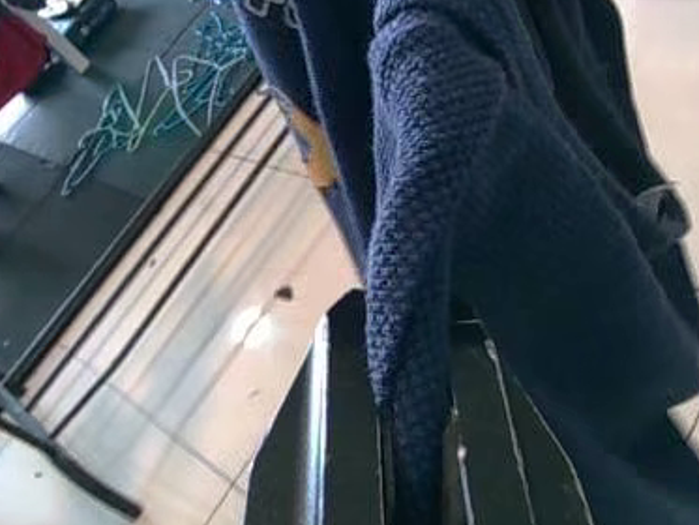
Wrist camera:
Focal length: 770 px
Q1. Point (441, 149) is less than 40 mm from camera, true?
A1. no

Q2. Point (188, 329) is less than 1000 mm from camera, true?
A2. no

Q3. Point (671, 402) is less than 230 mm from camera, true?
A3. yes

Q4. Point (169, 396) is less than 3000 mm from camera, true?
A4. yes

Q5. Point (475, 387) is less than 40 mm from camera, true?
A5. no

Q6. Point (274, 231) is less than 880 mm from camera, true?
A6. no

Q7. Measure the straight-line distance from point (671, 402) to point (441, 149).
A7. 85 mm

